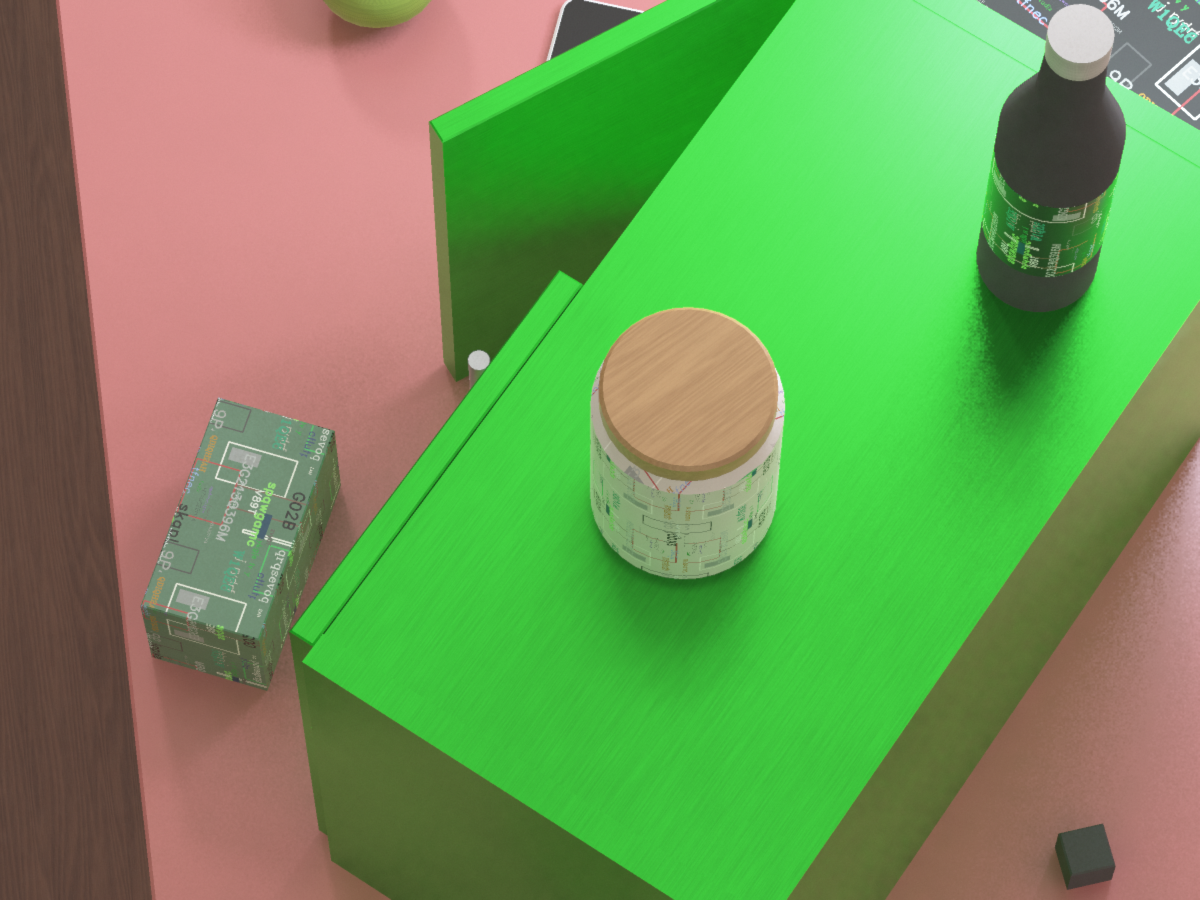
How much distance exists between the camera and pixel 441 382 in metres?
2.71

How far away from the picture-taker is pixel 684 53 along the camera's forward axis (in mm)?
2504

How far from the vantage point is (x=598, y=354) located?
2395mm

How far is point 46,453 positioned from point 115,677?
187mm

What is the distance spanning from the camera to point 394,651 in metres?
2.33

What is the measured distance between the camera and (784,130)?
2444 mm

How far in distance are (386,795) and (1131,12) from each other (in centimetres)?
67.6

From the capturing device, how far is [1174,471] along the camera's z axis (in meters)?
2.68

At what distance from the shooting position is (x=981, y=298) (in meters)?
2.41

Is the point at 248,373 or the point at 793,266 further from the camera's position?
the point at 248,373

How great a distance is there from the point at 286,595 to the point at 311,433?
0.286 feet

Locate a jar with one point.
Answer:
(685, 443)

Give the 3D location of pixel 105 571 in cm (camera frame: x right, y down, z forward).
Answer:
(-36.4, 9.0, 362.2)

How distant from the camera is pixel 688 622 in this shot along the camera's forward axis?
7.674 ft

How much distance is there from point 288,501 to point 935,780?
37.5 cm

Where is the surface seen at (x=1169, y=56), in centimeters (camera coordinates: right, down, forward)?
(32.0, -22.1, 276.4)

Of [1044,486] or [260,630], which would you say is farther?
[260,630]

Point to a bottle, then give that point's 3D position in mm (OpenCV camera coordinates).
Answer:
(1054,170), at (210, -129, 2271)

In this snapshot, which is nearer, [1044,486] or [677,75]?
[1044,486]
